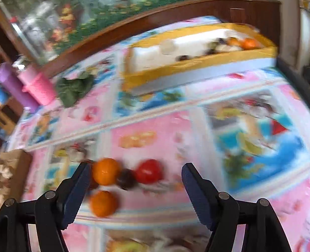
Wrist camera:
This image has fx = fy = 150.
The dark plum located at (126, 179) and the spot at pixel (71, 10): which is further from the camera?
The spot at pixel (71, 10).
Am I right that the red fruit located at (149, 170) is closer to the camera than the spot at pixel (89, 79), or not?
Yes.
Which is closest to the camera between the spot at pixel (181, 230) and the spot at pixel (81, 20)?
The spot at pixel (181, 230).
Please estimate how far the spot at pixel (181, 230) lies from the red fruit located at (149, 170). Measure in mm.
Approx. 74 mm.
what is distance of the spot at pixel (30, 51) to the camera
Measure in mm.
Approx. 989 mm.
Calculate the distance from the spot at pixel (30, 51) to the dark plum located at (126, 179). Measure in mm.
Approx. 1634 mm.
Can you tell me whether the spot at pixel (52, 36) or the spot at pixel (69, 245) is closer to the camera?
The spot at pixel (69, 245).
